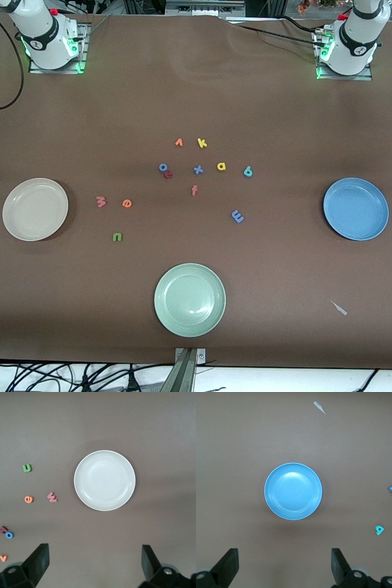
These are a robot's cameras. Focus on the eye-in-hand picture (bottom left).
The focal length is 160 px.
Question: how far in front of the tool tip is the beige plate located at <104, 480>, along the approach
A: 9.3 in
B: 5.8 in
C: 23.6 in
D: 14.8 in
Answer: D

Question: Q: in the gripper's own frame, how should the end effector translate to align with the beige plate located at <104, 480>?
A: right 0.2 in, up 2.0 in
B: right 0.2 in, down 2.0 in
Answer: A

